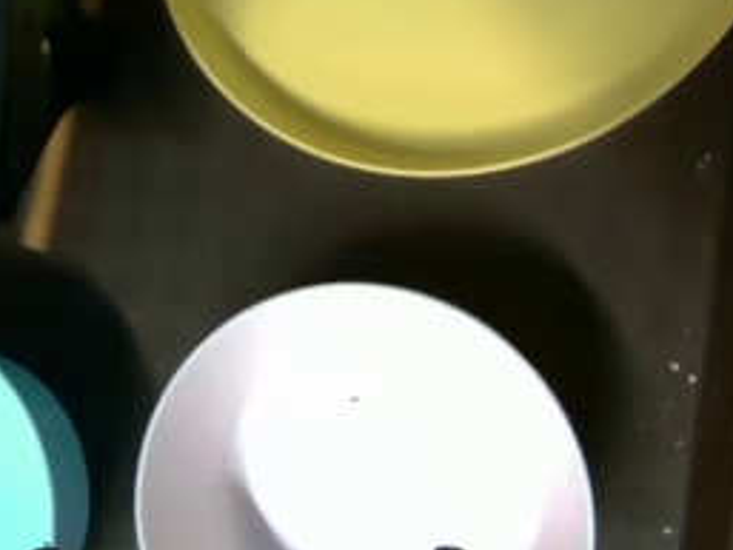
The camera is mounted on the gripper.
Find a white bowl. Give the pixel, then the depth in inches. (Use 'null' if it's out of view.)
<360, 494>, 11.2 inches
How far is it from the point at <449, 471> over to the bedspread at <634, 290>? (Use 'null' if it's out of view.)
null
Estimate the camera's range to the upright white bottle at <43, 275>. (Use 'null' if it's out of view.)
null
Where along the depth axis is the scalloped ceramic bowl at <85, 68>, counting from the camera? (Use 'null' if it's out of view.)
null
